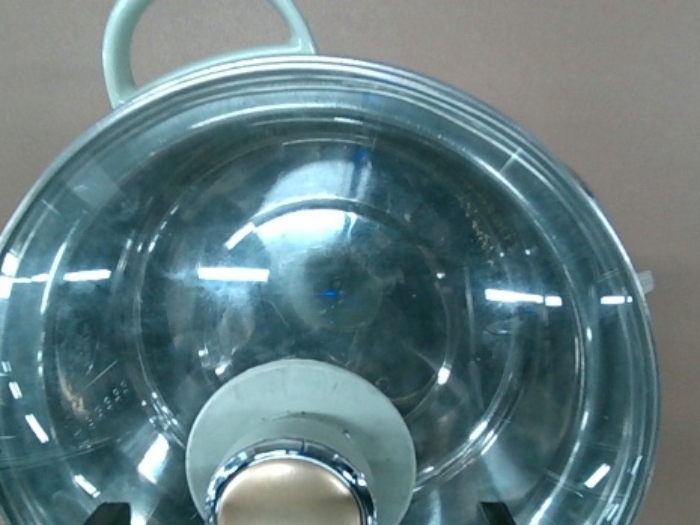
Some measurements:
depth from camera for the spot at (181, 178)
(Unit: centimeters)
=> 21.0 centimeters
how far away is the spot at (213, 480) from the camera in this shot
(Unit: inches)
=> 5.8 inches
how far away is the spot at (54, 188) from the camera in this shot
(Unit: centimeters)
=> 19.4 centimeters
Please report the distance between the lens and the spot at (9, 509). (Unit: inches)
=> 8.3 inches
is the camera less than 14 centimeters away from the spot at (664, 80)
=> No
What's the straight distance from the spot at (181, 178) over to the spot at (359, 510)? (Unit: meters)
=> 0.130 meters
